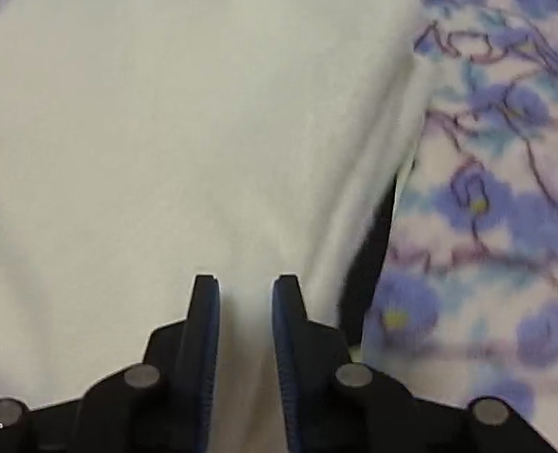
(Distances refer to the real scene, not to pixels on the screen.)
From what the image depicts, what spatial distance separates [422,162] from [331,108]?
0.292 feet

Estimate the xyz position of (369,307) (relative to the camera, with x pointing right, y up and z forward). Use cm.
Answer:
(4.5, -4.1, 22.1)

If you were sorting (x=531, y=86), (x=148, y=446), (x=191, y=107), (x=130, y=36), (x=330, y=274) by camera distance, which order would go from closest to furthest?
1. (x=148, y=446)
2. (x=330, y=274)
3. (x=191, y=107)
4. (x=130, y=36)
5. (x=531, y=86)

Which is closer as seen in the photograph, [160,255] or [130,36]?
[160,255]

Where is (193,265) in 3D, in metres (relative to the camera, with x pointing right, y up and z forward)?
(-0.032, -0.015, 0.169)

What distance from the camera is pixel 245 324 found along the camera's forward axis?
157mm

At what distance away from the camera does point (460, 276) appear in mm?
220

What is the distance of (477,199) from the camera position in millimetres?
235

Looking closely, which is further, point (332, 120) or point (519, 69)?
point (519, 69)

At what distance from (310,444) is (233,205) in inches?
4.69

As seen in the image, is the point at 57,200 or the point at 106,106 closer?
the point at 57,200

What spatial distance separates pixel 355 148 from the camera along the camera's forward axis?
18.6 centimetres

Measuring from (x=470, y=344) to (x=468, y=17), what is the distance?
242mm

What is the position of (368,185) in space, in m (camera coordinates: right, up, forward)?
(0.038, 0.017, 0.190)

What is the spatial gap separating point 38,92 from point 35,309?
0.13 meters

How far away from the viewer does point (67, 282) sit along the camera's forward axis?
16.7 cm

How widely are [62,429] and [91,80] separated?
0.658 ft

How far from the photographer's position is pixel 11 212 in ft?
0.60

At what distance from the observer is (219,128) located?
0.20m

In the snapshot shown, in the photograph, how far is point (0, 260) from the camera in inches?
6.74

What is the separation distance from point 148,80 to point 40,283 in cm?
11.4

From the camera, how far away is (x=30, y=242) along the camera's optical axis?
175mm

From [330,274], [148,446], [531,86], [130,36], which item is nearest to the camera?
[148,446]
